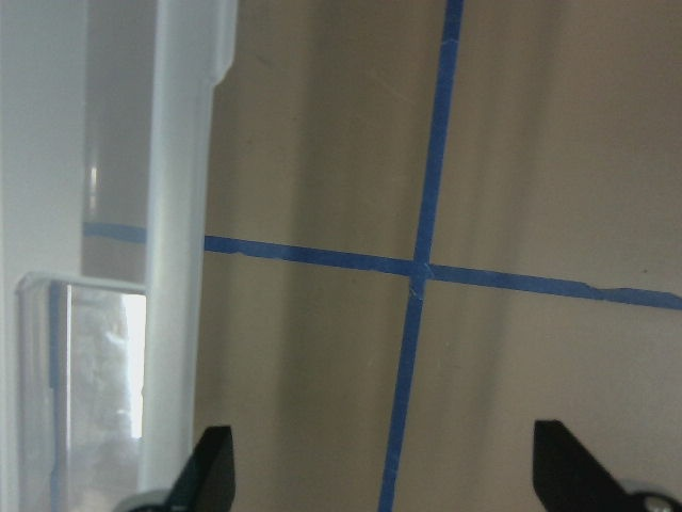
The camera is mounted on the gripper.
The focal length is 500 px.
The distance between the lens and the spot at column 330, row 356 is thirty-three centimetres.
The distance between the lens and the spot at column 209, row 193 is thirty-one centimetres.
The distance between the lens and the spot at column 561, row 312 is thirty-two centimetres.
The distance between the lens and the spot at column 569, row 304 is thirty-one centimetres.
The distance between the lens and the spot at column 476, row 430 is thirty-three centimetres.
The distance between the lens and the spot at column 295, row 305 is thirty-two centimetres.
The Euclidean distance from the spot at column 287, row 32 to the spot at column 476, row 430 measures twenty-eight centimetres.
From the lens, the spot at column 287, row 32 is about twenty-nine centimetres away.
